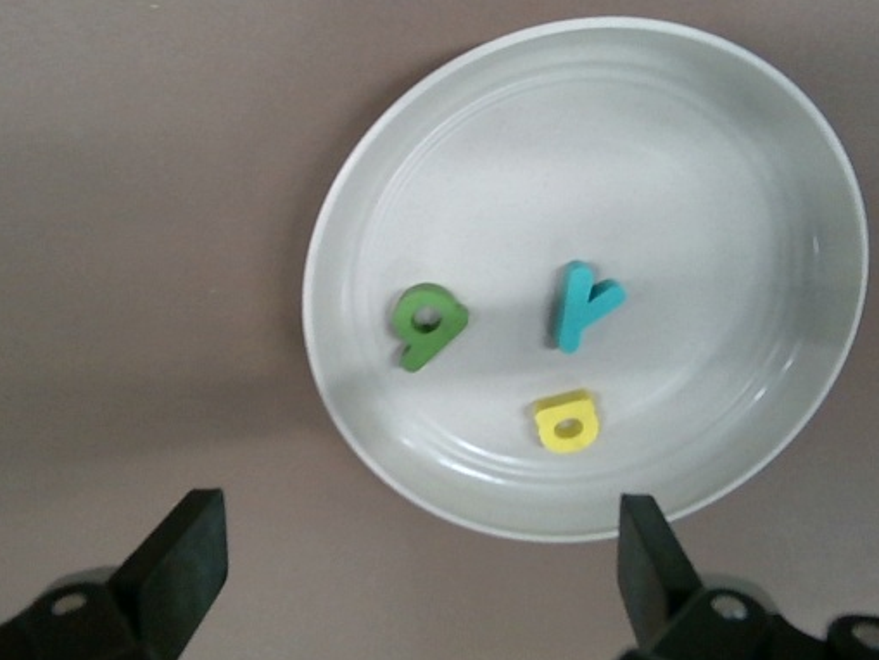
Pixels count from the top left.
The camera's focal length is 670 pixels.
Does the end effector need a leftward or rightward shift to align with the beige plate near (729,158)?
Right
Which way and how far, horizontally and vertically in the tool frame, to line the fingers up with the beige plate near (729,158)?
Right by 10.2 cm and up by 8.9 cm
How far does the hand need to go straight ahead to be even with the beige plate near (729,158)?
Approx. 8.0 cm
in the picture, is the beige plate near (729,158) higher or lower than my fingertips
Higher
